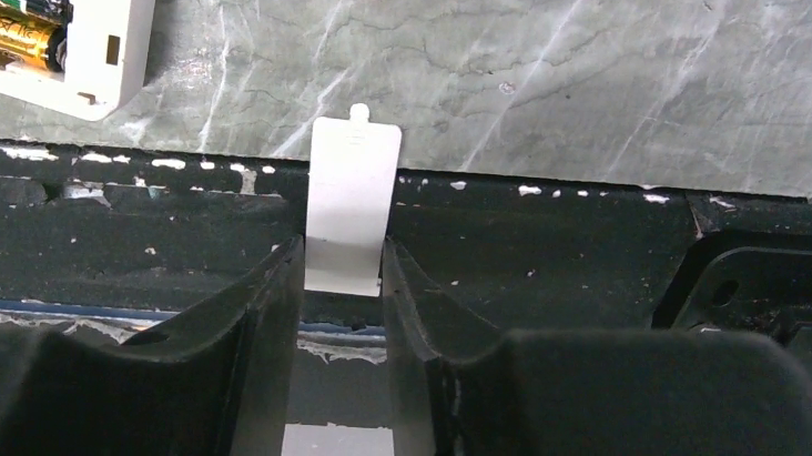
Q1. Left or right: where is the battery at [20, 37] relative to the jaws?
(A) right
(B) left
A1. B

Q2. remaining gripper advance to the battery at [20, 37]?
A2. 0.8 cm

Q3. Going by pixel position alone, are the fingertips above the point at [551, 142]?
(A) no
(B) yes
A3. A

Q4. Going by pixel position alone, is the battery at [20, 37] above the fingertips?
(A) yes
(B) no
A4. A

